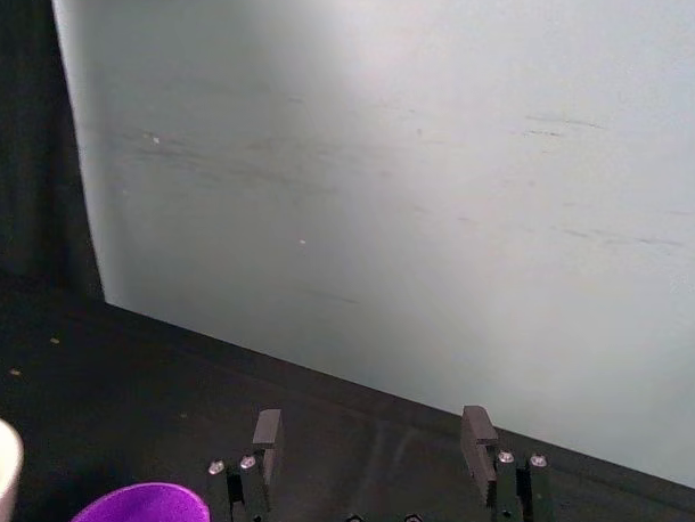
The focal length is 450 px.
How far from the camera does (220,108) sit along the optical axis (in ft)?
2.531

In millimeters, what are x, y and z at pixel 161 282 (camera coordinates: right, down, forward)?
(-391, 44, 935)

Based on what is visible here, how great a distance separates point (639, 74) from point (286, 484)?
603 millimetres

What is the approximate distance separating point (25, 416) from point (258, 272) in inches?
18.95

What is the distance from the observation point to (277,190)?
0.774 meters

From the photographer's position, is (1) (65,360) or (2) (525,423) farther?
(2) (525,423)

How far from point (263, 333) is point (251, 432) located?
48.9 cm

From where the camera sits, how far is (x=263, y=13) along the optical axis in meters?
0.699

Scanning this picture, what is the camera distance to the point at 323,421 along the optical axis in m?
0.409

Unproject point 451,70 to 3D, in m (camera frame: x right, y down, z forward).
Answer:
(0.145, -0.266, 0.623)

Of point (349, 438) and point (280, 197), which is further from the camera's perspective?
point (280, 197)

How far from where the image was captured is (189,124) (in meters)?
0.803

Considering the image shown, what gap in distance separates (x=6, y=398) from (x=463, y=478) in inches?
15.96

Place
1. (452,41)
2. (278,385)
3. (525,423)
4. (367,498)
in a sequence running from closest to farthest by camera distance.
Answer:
1. (367,498)
2. (278,385)
3. (452,41)
4. (525,423)

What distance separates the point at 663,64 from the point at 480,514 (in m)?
0.545

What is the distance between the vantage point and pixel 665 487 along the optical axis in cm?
36.6

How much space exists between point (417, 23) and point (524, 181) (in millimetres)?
268

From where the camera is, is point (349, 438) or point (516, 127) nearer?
point (349, 438)

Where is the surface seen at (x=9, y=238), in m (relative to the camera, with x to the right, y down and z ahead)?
(-0.647, -0.042, 0.841)

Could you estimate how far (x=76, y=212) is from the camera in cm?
83.4

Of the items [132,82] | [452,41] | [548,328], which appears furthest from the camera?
[132,82]

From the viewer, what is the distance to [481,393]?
0.741 metres

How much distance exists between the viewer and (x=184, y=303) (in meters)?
0.930
